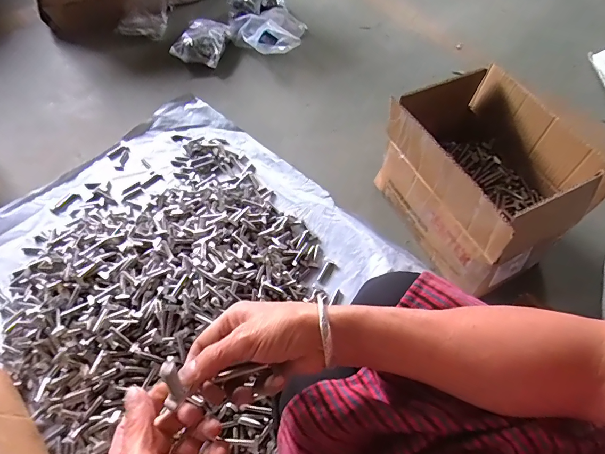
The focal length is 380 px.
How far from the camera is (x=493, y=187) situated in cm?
75.7

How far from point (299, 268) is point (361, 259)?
0.14 metres

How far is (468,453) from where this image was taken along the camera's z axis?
307mm

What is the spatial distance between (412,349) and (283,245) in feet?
1.74

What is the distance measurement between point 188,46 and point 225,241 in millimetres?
697

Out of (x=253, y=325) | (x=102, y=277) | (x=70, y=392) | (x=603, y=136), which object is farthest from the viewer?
(x=603, y=136)

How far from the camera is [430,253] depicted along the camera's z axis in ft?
2.56

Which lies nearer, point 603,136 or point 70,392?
point 70,392

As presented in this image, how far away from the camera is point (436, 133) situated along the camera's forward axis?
32.78 inches

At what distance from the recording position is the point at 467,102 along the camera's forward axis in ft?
2.49

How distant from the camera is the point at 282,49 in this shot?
1.21 m

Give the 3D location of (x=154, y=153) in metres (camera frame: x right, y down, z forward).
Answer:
(-0.371, -0.188, 1.016)

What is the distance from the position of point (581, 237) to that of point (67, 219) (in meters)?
1.25

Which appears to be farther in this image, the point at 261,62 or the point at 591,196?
the point at 261,62

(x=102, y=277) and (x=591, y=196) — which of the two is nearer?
(x=591, y=196)

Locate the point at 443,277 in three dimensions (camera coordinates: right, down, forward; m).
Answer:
(0.295, 0.104, 0.771)

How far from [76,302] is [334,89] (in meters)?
0.81

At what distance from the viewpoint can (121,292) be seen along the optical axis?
71.9 cm

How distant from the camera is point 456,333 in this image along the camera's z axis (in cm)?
28.5

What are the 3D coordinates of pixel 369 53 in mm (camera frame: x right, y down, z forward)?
(222, -565, 1233)

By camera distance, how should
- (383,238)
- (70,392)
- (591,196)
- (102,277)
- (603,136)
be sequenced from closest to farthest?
(591,196) < (70,392) < (102,277) < (383,238) < (603,136)

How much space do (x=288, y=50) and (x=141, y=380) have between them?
0.95 meters

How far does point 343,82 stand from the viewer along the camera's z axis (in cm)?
109.3
